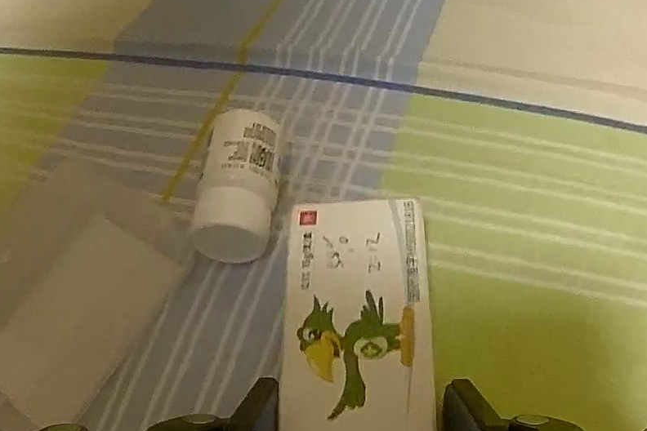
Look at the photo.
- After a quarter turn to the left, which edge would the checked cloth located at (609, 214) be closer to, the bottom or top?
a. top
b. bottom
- a. top
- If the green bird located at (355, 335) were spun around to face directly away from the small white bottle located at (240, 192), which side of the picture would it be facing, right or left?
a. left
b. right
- b. right
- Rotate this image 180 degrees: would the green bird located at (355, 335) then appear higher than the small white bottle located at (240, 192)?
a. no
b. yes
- b. yes
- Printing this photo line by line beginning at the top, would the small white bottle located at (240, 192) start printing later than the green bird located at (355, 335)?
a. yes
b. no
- b. no
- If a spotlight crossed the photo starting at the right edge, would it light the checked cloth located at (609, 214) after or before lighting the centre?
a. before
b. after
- a. before
